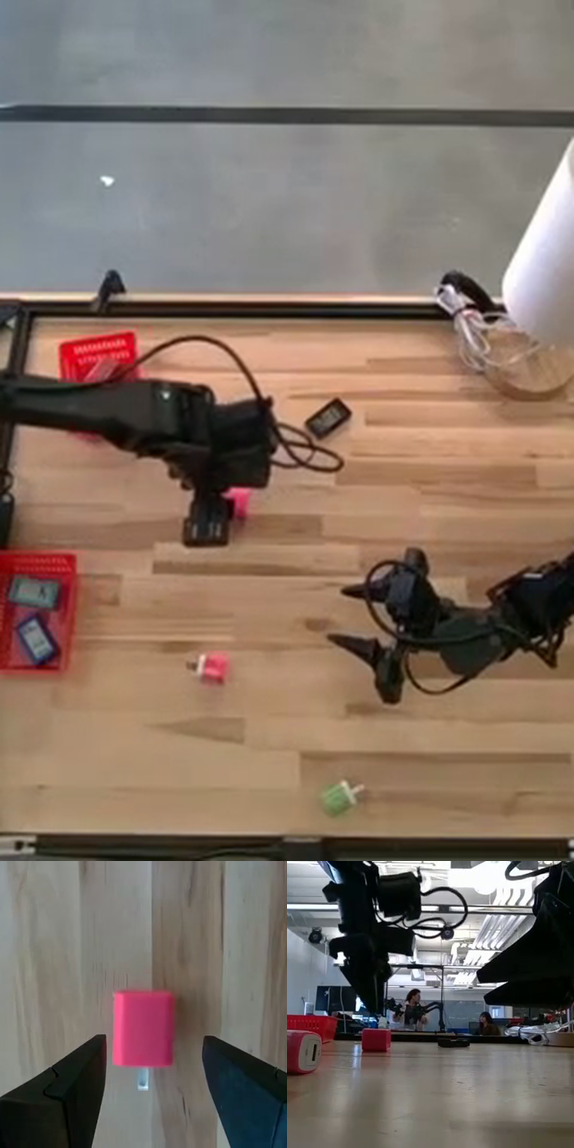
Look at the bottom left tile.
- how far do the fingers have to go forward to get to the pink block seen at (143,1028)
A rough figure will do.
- Around 1 inch.
